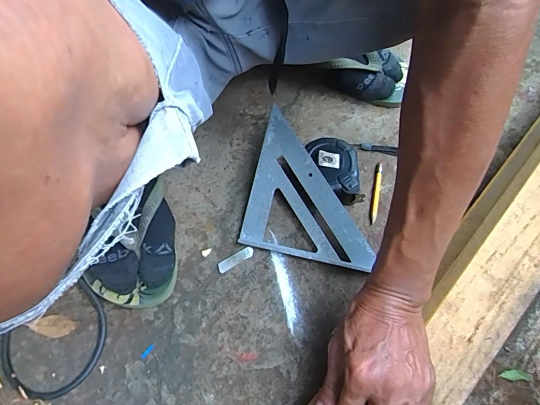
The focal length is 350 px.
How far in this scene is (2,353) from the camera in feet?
1.279

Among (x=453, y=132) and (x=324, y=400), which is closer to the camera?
(x=453, y=132)

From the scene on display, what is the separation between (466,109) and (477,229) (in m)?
0.209

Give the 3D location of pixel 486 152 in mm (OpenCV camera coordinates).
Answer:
(146, -34, 223)

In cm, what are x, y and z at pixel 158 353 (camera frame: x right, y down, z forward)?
(-11.8, 16.1, 38.3)

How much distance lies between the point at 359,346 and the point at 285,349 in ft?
0.374

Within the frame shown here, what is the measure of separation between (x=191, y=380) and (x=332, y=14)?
1.248 feet

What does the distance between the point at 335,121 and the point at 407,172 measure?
26.7 cm

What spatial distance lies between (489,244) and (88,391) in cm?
46.0

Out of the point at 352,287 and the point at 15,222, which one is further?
the point at 352,287

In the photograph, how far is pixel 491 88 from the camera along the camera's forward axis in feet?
0.643

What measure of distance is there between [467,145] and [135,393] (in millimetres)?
384

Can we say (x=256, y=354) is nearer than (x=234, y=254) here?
Yes

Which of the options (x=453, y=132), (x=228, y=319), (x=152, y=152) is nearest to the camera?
(x=152, y=152)

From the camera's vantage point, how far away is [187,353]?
38.1cm

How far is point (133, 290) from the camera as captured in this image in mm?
396

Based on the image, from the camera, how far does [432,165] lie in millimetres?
238

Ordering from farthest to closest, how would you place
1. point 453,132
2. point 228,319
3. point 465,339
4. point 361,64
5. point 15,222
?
point 361,64
point 228,319
point 465,339
point 453,132
point 15,222

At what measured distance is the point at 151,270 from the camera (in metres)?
0.389

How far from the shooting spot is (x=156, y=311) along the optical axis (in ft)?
1.319

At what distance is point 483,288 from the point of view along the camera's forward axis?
14.19 inches

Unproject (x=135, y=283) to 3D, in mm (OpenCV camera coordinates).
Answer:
(-148, 90, 398)

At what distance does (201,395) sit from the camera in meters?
0.363
